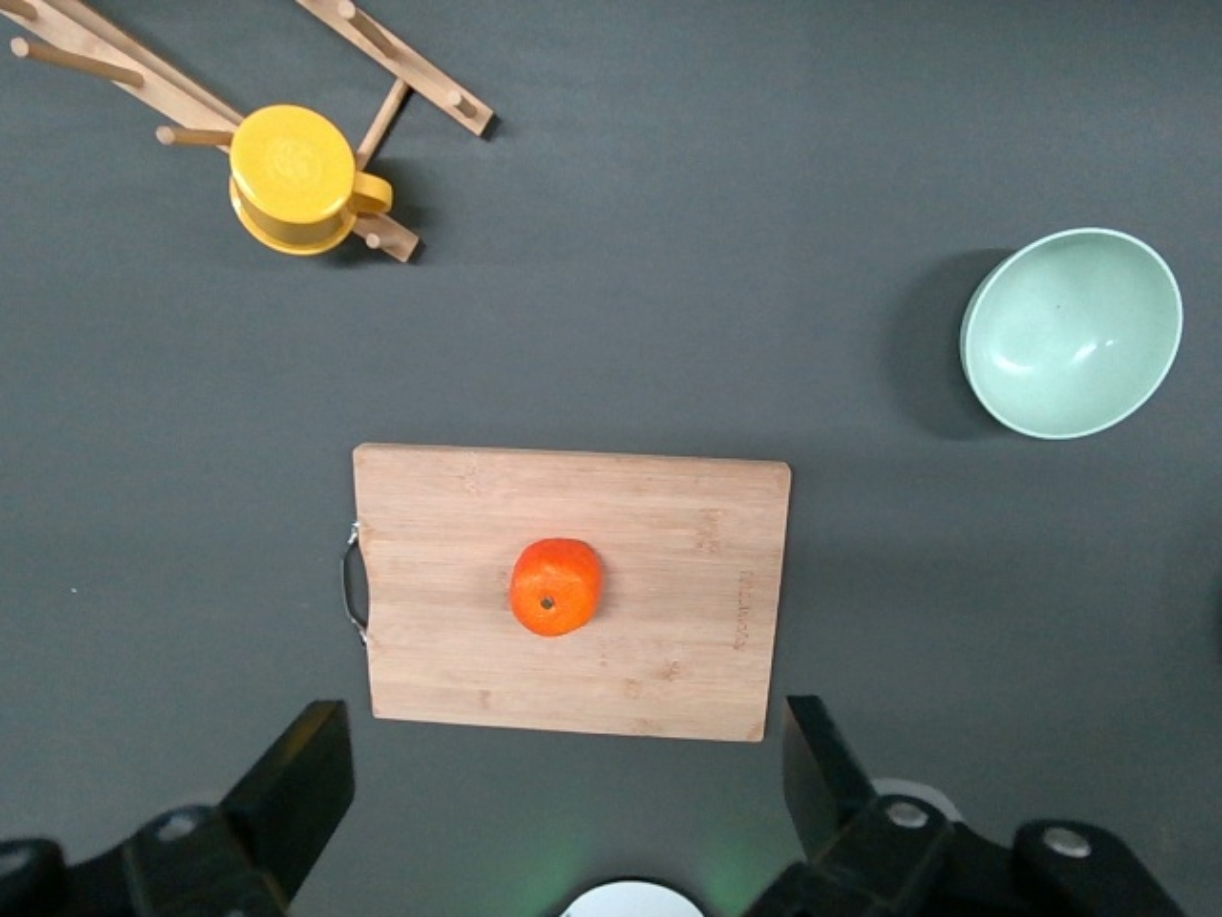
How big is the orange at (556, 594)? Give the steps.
Physical size ≈ 6.9 cm
Edges: (556, 539), (556, 635)
Size in the image = 635 − 539 = 96 px
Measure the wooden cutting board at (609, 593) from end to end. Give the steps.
Physical size ≈ 32.4 cm
Edges: (368, 582), (776, 602)
Size in the image = √((776 − 368)² + (602 − 582)²) = 408 px
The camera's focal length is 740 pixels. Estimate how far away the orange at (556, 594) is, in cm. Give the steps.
Depth = focal length × physical size ÷ size in the image = 740 × 6.9 ÷ 96 = 53.2 cm
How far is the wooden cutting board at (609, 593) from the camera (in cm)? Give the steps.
Depth = focal length × physical size ÷ size in the image = 740 × 32.4 ÷ 408 = 58.8 cm
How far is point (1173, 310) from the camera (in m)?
0.463
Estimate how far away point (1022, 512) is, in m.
0.560
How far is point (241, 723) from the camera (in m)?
0.647
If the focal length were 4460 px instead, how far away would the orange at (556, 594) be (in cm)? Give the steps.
Depth = focal length × physical size ÷ size in the image = 4460 × 6.9 ÷ 96 = 320.6 cm
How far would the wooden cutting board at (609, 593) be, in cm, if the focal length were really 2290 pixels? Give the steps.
Depth = focal length × physical size ÷ size in the image = 2290 × 32.4 ÷ 408 = 181.9 cm
